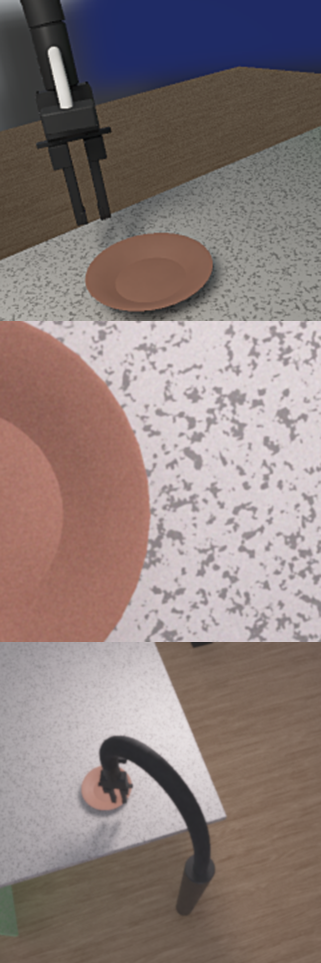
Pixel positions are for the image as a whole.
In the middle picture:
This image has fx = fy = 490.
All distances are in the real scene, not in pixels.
[request] What's the distance between pixel (55, 493) and pixel (38, 570)? Answer in a sentence.
[reply] The direct distance between pixel (55, 493) and pixel (38, 570) works out to 1.3 inches.
[request] what is distance of pixel (174, 556) to the camera
Answer in a sentence.
[reply] From the lens, pixel (174, 556) is about 8.5 inches away.
[request] How far apart, point to point, are pixel (59, 558) and pixel (174, 556)? Answer in a sentence.
[reply] Measured point to point, pixel (59, 558) and pixel (174, 556) are 2.0 inches apart.
[request] Depth estimate for pixel (38, 570), please. Answer in a sentence.
[reply] The distance from the camera to pixel (38, 570) is 8.0 inches.
[request] For this image, determine the depth of pixel (55, 493). Answer in a sentence.
[reply] From where the picture was taken, pixel (55, 493) is about 8.2 inches away.
[request] How far into the scene is pixel (59, 558), counting from the camera? Answer in a sentence.
[reply] Relative to the camera, pixel (59, 558) sits at a depth of 8.1 inches.
[request] quick q: pixel (132, 402) under 7 inches from the cam?
[reply] no
[request] Work out how far pixel (261, 496) is from the camera's viewpoint. Answer in a sentence.
[reply] Looking through the camera, pixel (261, 496) is about 8.9 inches away.
